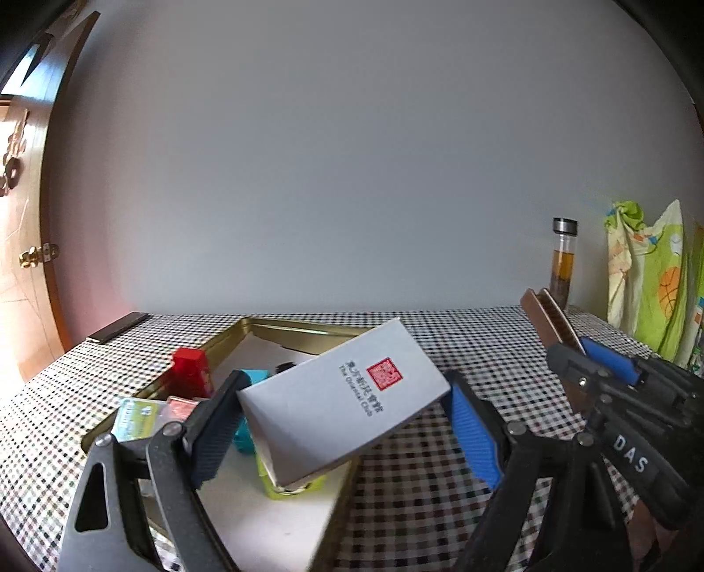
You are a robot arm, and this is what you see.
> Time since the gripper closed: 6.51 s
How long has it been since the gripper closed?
It has been 6.51 seconds since the gripper closed.
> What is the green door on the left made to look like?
The door is brown, not green, and looks like wood.
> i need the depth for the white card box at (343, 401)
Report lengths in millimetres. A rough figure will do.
97 millimetres
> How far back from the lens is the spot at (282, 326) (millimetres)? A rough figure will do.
345 millimetres
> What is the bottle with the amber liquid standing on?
The checkered tablecloth.
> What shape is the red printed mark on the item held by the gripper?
Square.
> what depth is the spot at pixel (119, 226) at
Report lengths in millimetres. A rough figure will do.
477 millimetres
